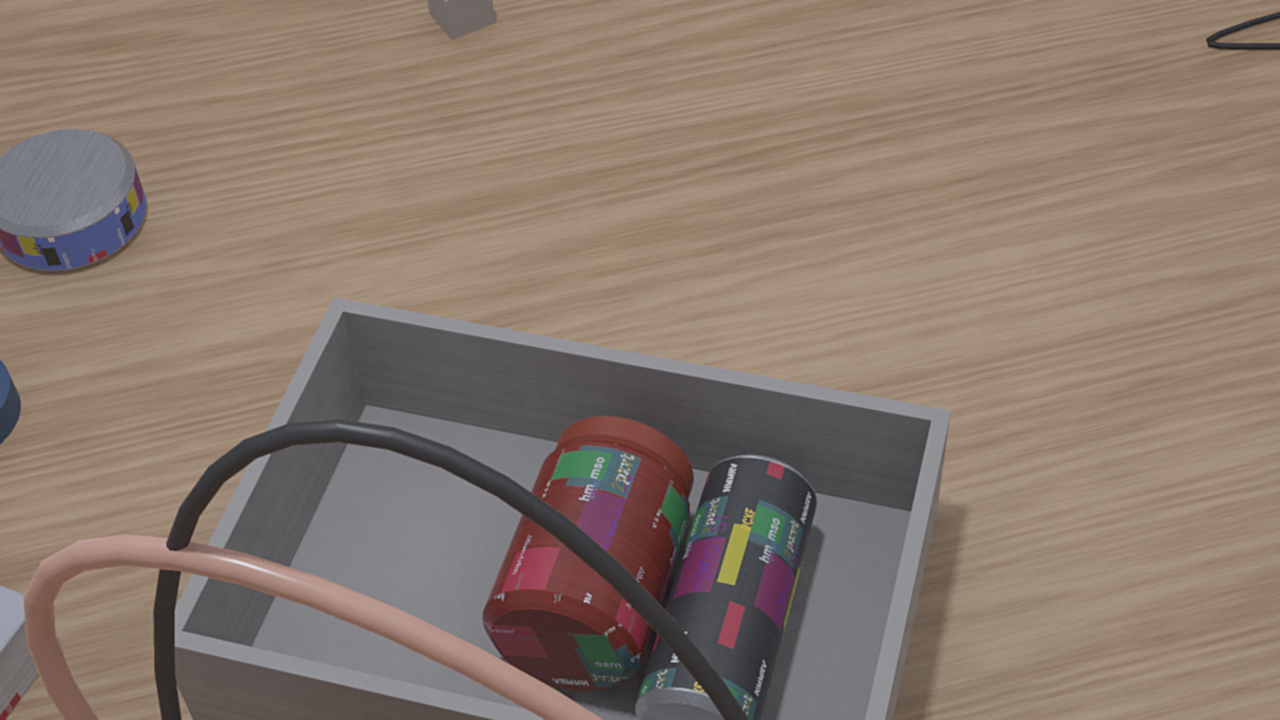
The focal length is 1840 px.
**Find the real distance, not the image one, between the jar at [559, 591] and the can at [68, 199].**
About 0.404 m, straight-line.

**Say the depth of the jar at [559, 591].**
About 0.772 m.

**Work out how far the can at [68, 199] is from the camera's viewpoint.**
It's roughly 1.000 m from the lens.

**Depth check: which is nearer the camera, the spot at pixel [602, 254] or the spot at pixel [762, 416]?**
Looks like the spot at pixel [762, 416].

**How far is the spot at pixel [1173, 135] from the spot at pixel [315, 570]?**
Best guess: 0.541 m.

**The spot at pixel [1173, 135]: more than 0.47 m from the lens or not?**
Yes

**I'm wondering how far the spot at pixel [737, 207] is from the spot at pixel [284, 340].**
Close to 0.259 m.

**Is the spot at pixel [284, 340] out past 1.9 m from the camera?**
No

